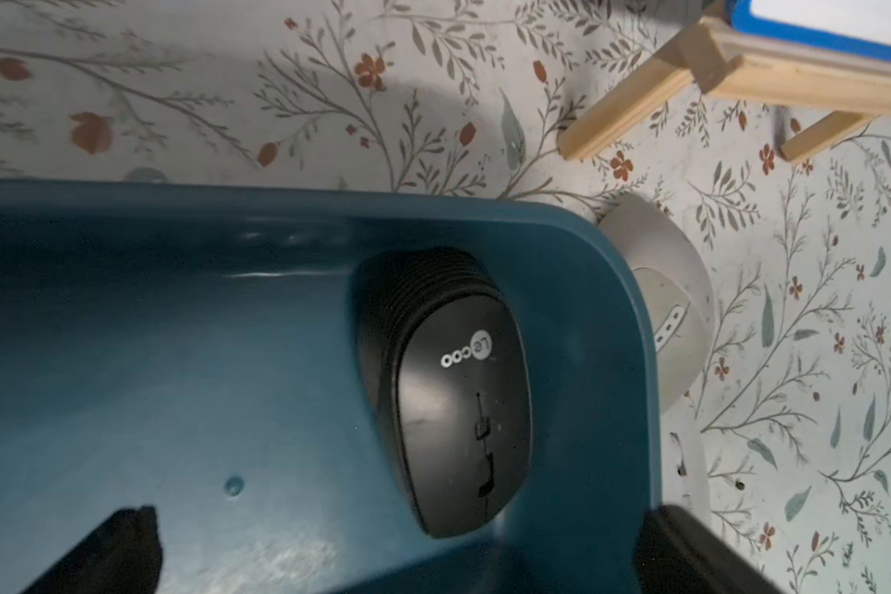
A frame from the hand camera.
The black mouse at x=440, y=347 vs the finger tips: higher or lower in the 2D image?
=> Higher.
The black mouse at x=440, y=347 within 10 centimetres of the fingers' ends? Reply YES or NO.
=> YES.
